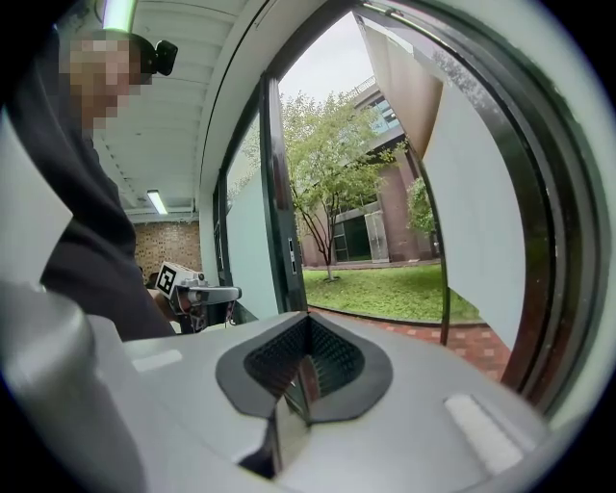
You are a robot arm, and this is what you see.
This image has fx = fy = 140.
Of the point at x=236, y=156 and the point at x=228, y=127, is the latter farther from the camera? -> No.
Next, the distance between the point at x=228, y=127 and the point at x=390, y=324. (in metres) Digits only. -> 3.10
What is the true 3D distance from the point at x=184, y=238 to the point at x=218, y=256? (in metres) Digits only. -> 1.69
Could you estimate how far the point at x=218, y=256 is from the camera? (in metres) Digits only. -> 2.57
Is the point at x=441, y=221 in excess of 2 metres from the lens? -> No.
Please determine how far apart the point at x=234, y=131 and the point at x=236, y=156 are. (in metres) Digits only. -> 0.28
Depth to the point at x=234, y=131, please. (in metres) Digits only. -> 1.22
